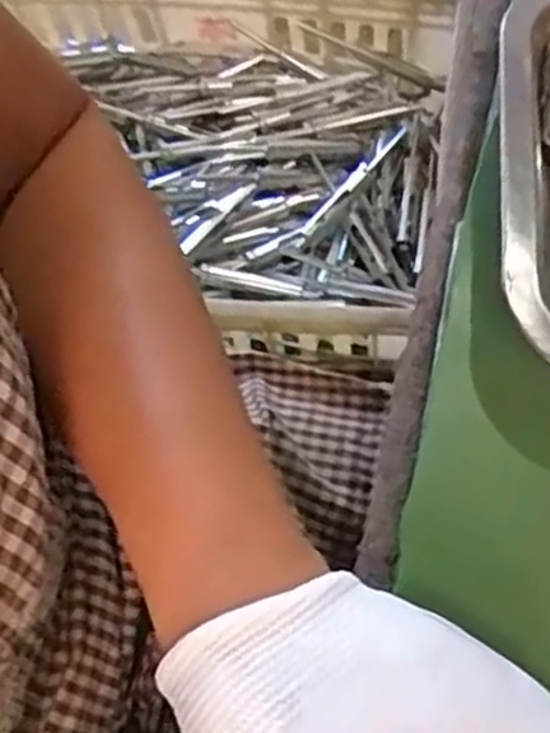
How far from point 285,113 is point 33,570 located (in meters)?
0.636

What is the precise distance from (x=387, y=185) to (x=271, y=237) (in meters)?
0.118

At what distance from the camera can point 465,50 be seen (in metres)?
0.772

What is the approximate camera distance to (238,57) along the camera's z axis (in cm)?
87.0

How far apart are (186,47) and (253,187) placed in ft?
0.653

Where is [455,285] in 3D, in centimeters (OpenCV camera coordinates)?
(6.9, -3.1, 32.0)

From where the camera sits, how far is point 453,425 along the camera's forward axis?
0.980 ft

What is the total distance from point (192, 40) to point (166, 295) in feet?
2.022

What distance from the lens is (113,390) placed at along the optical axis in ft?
0.967

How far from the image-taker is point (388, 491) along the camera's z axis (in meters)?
0.300

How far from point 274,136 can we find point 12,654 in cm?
61.8

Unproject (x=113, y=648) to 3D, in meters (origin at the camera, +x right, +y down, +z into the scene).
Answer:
(-0.071, 0.128, 0.396)

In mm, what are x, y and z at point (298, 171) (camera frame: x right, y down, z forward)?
(25, -180, 800)

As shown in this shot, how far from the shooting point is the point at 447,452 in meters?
0.295

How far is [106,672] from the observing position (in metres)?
0.390

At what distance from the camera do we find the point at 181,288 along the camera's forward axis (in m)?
0.339

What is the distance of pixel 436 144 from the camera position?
788mm
